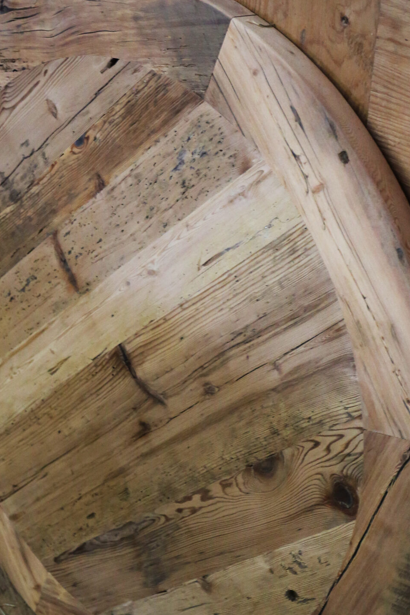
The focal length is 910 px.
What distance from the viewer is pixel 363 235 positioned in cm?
99

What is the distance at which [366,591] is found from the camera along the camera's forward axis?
1123 millimetres

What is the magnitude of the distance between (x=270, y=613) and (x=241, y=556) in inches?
3.4

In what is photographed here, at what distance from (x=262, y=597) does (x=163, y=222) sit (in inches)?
20.5

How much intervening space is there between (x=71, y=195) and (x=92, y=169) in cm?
5

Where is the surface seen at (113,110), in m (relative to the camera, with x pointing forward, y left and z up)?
(1.18, 0.12, 0.25)

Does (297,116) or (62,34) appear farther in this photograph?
(62,34)

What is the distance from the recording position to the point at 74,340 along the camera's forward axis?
1.30 metres

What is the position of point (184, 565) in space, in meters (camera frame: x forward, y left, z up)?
(1.30, 0.03, -0.37)

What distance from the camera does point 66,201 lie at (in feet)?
4.15

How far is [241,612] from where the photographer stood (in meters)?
1.26

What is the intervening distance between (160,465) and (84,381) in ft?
0.54

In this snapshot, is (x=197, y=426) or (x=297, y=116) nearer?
(x=297, y=116)

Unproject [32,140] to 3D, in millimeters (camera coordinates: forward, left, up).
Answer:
(1285, 243, 236)

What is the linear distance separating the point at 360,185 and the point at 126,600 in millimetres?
772

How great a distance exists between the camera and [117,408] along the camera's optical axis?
128 cm

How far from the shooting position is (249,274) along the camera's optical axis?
109cm

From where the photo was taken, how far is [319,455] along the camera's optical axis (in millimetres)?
1107

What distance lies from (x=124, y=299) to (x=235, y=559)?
382 mm

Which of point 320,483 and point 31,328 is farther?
point 31,328

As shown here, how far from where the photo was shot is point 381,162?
3.32ft
